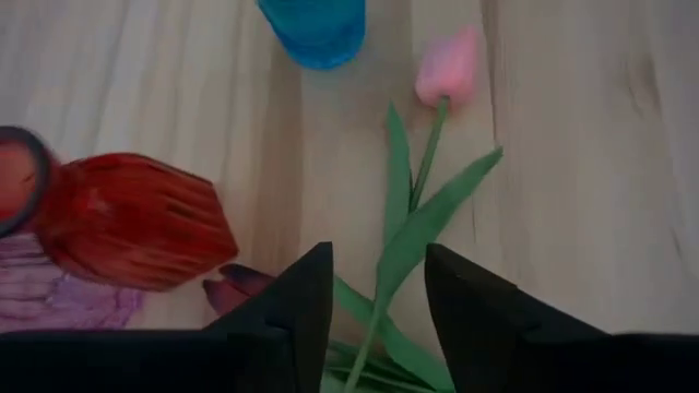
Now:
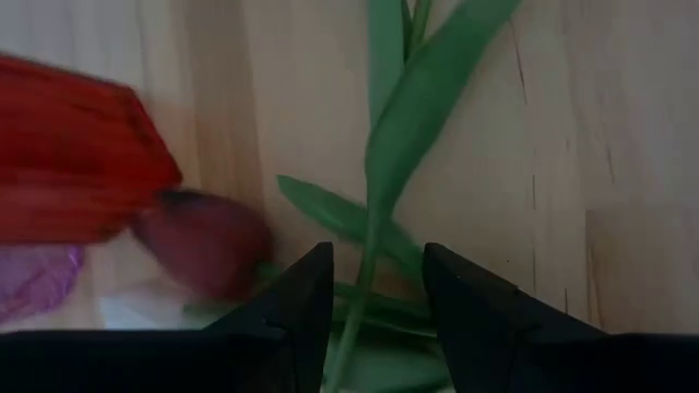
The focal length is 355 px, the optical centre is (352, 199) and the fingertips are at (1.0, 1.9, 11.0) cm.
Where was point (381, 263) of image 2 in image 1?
[377, 339]
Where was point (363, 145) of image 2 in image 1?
[374, 262]
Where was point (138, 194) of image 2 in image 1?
[204, 262]
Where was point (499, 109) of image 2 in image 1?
[460, 249]
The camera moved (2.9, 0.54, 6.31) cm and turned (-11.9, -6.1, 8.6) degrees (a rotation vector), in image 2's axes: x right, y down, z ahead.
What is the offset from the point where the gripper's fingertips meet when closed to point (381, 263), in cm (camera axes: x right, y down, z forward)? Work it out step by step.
Same point in image 1: (377, 339)
Lens distortion: small
Corrected for the turn = (377, 339) rotated by (11.9, 6.1, -8.6) degrees = (427, 253)
Disparity in x = 427 − 381 = 46 px
Pixels from centre = 427 − 352 = 75 px
Depth = (focal length × move right − pixels from centre × move ahead) / disparity = (355 × 2.9 − 75 × 6.31) / 46 = (1029.5 − 473.25) / 46 = 556.25 / 46 = 12.1 cm
Right of the camera = (x − centre x) × depth / focal length = (381 − 352) × 12.1 / 355 = 1.0 cm
Down from the camera = (y − centre y) × depth / focal length = (263 − 199) × 12.1 / 355 = 2.2 cm
From the fingertips = (right, down, depth) − fingertips = (1.0, 2.2, 12.1) − (1.0, 1.9, 11.0) = (0.0, 0.3, 1.1) cm
Between the fingers? maybe
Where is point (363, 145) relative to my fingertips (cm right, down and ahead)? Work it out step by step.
Same point in image 1: (374, 262)
Lens distortion: small
Corrected for the turn = (374, 262) rotated by (11.9, 6.1, -8.6) degrees = (415, 181)
Disparity in x = 415 − 363 = 52 px
Pixels from centre = 415 − 352 = 63 px
Depth = (focal length × move right − pixels from centre × move ahead) / disparity = (355 × 2.9 − 63 × 6.31) / 52 = (1029.5 − 397.53) / 52 = 631.97 / 52 = 12.2 cm
Right of the camera = (x − centre x) × depth / focal length = (363 − 352) × 12.2 / 355 = 0.4 cm
Down from the camera = (y − centre y) × depth / focal length = (145 − 199) × 12.2 / 355 = -1.9 cm
From the fingertips = (right, down, depth) − fingertips = (0.4, -1.9, 12.2) − (1.0, 1.9, 11.0) = (-0.6, -3.8, 1.2) cm
Between the fingers? no
